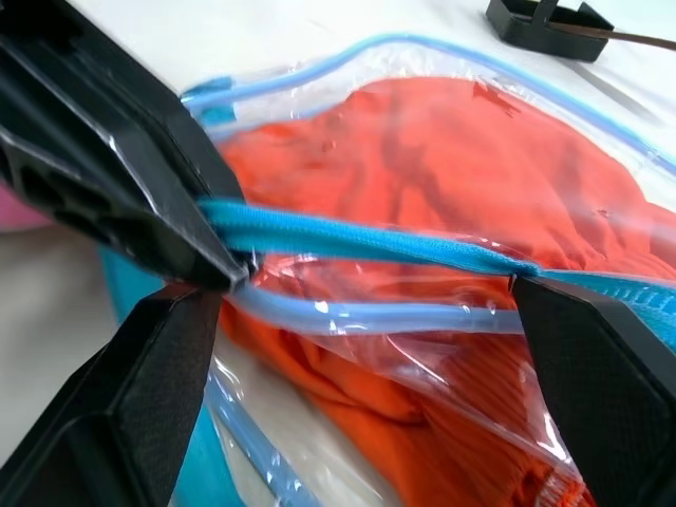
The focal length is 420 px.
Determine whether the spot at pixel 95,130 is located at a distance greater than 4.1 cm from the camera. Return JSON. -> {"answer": true}
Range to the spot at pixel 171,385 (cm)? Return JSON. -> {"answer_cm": 7.0}
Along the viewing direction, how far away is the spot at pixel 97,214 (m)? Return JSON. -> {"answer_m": 0.068}
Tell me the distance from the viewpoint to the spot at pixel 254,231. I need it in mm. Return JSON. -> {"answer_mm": 80}
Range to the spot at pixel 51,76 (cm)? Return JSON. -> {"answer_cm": 6.5}
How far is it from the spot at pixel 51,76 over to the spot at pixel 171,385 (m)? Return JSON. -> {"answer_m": 0.053}
